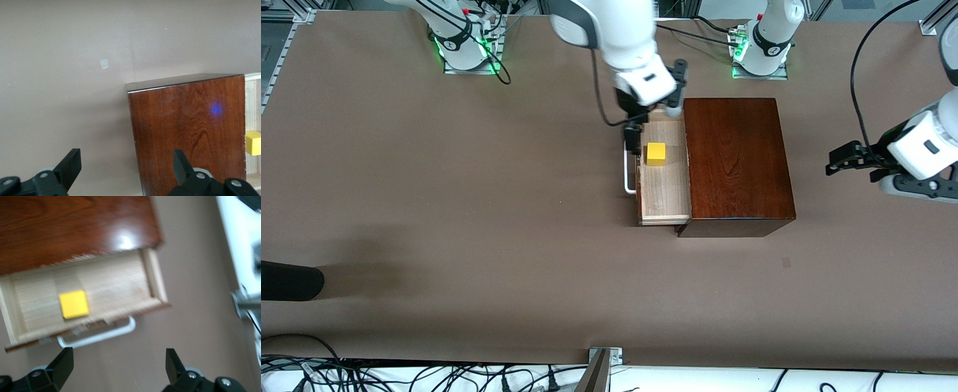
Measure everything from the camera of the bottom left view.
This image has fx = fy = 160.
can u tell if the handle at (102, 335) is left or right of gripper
left
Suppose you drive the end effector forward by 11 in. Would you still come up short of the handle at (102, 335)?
no
